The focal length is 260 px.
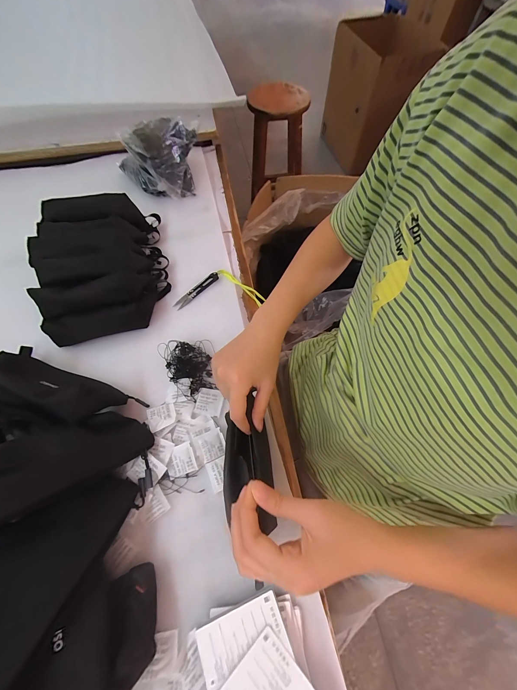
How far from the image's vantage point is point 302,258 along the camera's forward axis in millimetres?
377

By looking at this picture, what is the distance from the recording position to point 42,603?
0.814 ft

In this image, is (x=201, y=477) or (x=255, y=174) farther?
(x=255, y=174)

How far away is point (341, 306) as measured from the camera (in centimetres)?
57.3

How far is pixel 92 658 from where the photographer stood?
9.53 inches

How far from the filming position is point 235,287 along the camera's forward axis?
0.49 m

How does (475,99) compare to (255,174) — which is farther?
(255,174)

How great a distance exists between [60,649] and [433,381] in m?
0.41

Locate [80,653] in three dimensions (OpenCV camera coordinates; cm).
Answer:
(-16.7, 29.0, 24.1)

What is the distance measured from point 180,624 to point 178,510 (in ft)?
0.36

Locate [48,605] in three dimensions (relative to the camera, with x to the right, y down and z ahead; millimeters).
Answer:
(-202, 252, 249)

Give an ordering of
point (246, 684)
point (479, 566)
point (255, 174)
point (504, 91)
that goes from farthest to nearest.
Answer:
point (255, 174)
point (246, 684)
point (479, 566)
point (504, 91)

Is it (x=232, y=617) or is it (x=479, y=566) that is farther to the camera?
(x=232, y=617)

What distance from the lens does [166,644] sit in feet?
0.93

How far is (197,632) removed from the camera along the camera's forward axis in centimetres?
27.0

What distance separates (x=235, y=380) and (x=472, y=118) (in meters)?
0.27

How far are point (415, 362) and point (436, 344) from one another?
0.03 metres

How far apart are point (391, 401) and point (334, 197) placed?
1003 mm

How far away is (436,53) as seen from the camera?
1.52m

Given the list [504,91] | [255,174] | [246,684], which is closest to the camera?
[504,91]

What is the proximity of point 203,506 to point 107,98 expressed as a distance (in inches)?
34.08

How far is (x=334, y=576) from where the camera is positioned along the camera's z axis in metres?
0.20

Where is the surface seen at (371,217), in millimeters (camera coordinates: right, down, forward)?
(126, -141, 290)
